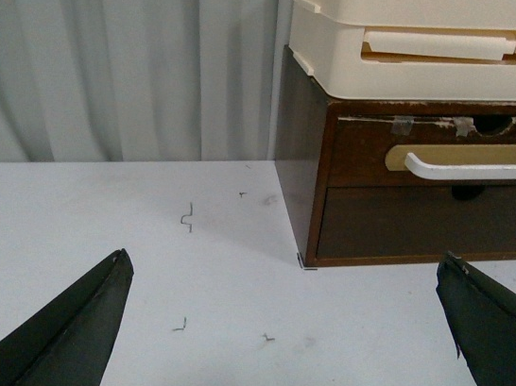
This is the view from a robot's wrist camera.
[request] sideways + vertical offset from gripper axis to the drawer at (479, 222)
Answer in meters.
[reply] right by 0.271 and down by 0.199
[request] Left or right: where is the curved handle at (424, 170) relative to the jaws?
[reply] right
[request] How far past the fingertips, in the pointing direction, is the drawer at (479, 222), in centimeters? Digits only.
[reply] 27.6
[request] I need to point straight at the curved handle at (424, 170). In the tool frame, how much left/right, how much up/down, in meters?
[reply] right by 0.168 and down by 0.108
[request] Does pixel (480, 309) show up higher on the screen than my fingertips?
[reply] no
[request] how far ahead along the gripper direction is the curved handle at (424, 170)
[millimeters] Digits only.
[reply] 240
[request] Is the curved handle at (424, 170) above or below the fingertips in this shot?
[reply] above
